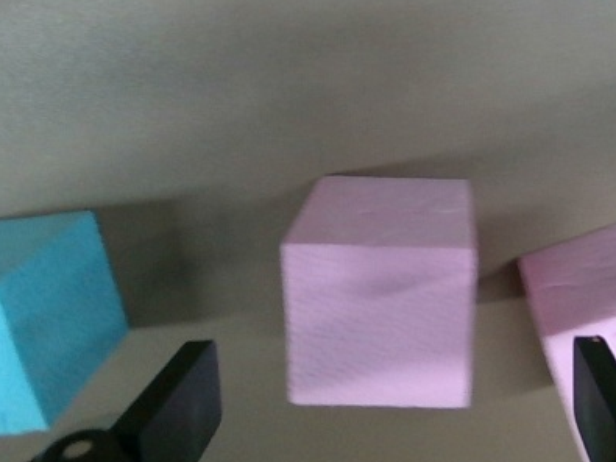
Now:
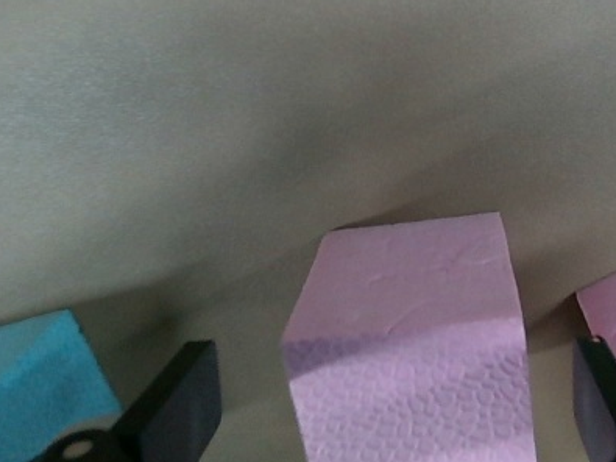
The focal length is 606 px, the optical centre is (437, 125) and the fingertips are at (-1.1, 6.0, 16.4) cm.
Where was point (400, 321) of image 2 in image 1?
[379, 241]
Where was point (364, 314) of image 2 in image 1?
[350, 233]
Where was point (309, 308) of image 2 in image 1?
[304, 225]
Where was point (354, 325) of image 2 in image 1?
[342, 240]
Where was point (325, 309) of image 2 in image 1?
[318, 228]
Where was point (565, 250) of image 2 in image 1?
[517, 219]
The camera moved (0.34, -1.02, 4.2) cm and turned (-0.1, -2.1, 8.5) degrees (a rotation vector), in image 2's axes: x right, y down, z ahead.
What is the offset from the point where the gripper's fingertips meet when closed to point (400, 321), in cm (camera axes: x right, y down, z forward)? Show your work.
Same point in image 1: (379, 241)
Lens distortion: small
Corrected for the turn = (379, 241) rotated by (0.1, 2.1, -8.5) degrees = (419, 245)
Shift in y = 245 - 321 = -76 px
Pixels from centre = 245 - 125 = 120 px
Depth = (focal length * move down - pixels from centre * move ahead) / shift = (606 * (-1.02) - 120 * 4.2) / (-76) = (-618.12 - 504) / (-76) = -1122.12 / (-76) = 14.8 cm
Right of the camera = (x - centre x) * depth / focal length = (400 - 437) * 14.8 / 606 = -0.9 cm
Down from the camera = (y - centre y) * depth / focal length = (321 - 125) * 14.8 / 606 = 4.8 cm
From the fingertips = (right, down, depth) - fingertips = (-0.9, 4.8, 14.8) - (-1.1, 6.0, 16.4) = (0.2, -1.2, -1.6) cm
Between the fingers? maybe
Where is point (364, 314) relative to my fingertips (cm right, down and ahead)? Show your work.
Same point in image 1: (350, 233)
Lens distortion: small
Corrected for the turn = (350, 233) rotated by (0.1, 2.1, -8.5) degrees = (389, 241)
Shift in y = 241 - 314 = -73 px
Pixels from centre = 241 - 125 = 116 px
Depth = (focal length * move down - pixels from centre * move ahead) / shift = (606 * (-1.02) - 116 * 4.2) / (-73) = (-618.12 - 487.2) / (-73) = -1105.32 / (-73) = 15.1 cm
Right of the camera = (x - centre x) * depth / focal length = (364 - 437) * 15.1 / 606 = -1.8 cm
Down from the camera = (y - centre y) * depth / focal length = (314 - 125) * 15.1 / 606 = 4.7 cm
From the fingertips = (right, down, depth) - fingertips = (-1.8, 4.7, 15.1) - (-1.1, 6.0, 16.4) = (-0.7, -1.3, -1.3) cm
Between the fingers? maybe
